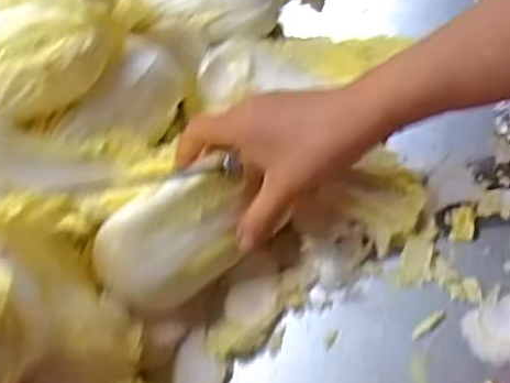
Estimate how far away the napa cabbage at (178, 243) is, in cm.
44.2
